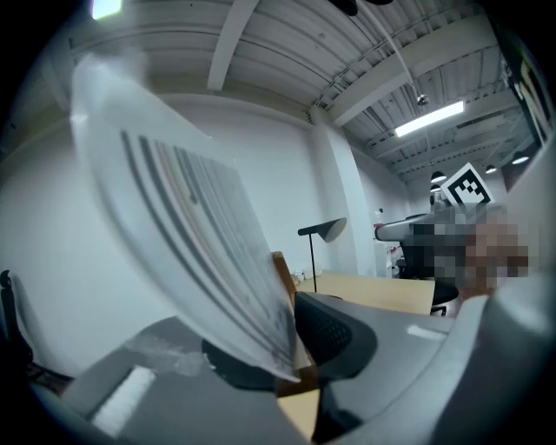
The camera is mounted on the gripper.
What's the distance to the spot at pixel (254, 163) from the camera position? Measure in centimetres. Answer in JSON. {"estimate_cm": 110.8}
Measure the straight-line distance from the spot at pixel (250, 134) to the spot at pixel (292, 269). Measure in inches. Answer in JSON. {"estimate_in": 53.6}
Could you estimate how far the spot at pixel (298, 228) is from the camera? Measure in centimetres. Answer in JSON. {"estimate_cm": 124.3}
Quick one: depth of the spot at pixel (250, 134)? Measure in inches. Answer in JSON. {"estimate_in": 44.5}
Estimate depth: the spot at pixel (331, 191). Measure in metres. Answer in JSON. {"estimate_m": 1.441}
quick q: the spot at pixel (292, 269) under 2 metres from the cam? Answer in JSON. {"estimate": true}
